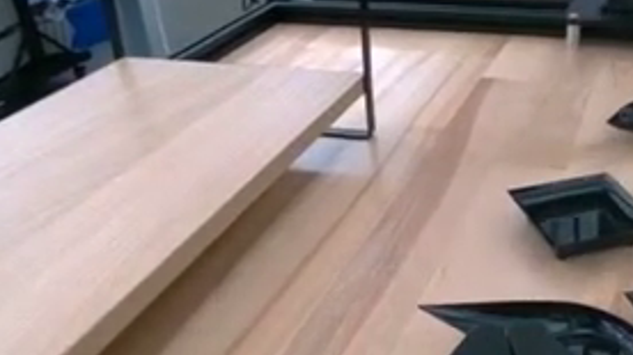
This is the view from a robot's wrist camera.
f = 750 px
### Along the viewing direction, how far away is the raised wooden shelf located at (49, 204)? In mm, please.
391 mm

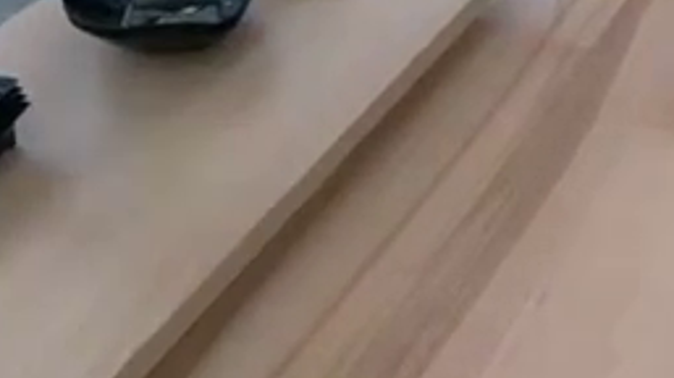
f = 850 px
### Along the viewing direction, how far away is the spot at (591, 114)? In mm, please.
420 mm

